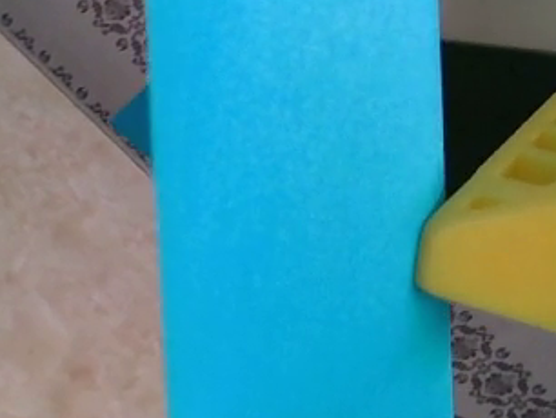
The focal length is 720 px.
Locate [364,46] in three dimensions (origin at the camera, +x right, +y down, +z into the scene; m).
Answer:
(0.014, -0.027, 0.124)

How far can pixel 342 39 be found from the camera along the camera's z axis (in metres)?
0.12

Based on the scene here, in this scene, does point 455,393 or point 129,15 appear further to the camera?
point 455,393

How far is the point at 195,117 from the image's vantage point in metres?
0.10

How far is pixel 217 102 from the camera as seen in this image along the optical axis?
10.1 centimetres

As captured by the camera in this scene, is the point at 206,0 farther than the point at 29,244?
No

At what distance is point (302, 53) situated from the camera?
4.46 inches

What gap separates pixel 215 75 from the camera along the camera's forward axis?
0.10 m

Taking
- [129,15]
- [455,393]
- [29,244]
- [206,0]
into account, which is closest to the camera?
[206,0]

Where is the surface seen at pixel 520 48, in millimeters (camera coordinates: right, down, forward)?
(59, -40, 187)

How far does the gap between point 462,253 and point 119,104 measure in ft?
2.29

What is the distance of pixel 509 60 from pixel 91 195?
500mm

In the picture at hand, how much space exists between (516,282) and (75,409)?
39.0 centimetres

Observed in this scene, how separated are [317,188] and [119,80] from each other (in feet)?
2.29

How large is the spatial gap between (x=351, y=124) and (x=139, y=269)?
51.1 cm

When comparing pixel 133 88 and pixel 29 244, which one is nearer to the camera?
pixel 29 244

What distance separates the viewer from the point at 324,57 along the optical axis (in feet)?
0.38

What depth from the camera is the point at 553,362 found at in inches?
32.07

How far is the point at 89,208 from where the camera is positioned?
2.018ft

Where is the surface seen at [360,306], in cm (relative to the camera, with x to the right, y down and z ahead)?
(1.4, 1.7, 12.5)

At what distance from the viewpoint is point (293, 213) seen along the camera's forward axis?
0.11 meters

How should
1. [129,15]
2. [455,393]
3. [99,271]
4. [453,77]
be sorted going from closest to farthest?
[453,77] < [99,271] < [129,15] < [455,393]

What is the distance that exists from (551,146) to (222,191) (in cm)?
7.8
